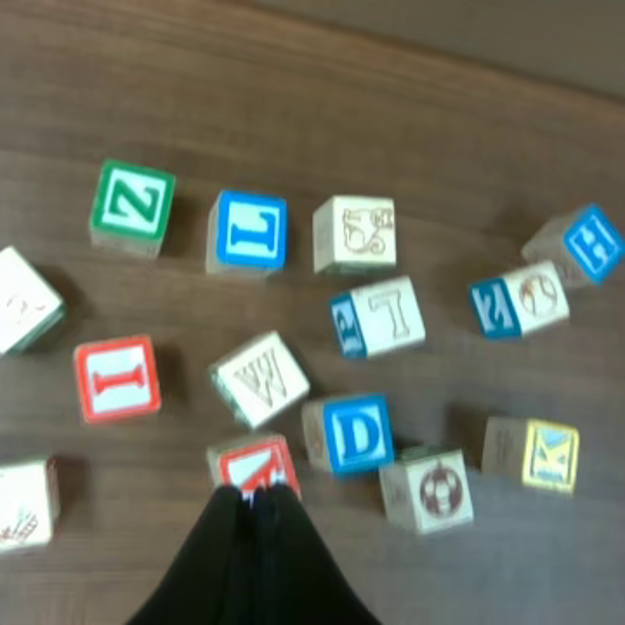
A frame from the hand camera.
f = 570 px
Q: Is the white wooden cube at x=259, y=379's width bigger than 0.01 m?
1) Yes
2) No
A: 1) Yes
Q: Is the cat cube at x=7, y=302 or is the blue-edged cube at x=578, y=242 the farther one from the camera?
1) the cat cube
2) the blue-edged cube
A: 2) the blue-edged cube
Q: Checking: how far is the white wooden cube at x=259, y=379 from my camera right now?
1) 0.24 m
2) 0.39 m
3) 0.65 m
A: 1) 0.24 m
